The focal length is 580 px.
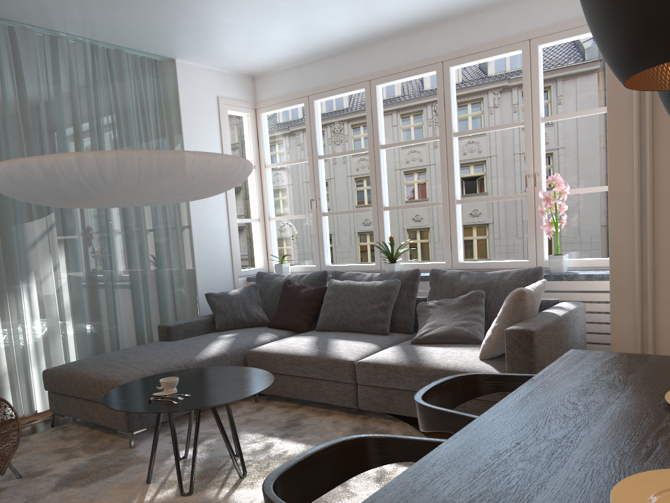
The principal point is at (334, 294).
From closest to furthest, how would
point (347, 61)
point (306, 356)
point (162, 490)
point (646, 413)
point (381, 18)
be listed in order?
1. point (646, 413)
2. point (162, 490)
3. point (306, 356)
4. point (381, 18)
5. point (347, 61)

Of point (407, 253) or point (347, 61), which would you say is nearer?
point (347, 61)

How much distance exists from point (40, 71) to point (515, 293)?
3.60 metres

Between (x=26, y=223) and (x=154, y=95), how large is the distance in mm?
1579

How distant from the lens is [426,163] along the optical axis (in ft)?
205

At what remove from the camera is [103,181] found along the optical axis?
2.78m

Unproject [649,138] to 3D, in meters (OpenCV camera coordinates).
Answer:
(1.60, -0.79, 2.94)

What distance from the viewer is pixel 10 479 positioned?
3100 millimetres

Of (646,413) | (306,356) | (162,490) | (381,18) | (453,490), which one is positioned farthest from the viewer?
(381,18)

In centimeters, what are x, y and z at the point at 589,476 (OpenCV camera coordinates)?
(52, 37, 117)

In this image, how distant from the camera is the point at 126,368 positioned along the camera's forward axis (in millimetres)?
3680

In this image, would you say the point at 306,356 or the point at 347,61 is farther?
the point at 347,61

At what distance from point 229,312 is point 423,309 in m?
1.74

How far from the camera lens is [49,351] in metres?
4.19

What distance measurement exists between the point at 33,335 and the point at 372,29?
3474mm

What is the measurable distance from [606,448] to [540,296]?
2.12 meters

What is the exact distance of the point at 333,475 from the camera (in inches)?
57.7

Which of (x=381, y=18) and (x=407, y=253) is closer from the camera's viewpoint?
(x=381, y=18)

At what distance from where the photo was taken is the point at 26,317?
406 cm

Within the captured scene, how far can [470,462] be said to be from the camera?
4.21 feet

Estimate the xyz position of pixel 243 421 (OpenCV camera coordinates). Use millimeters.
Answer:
(-602, 826, 3786)

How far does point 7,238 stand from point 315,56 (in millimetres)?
3017

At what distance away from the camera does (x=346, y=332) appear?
437 centimetres
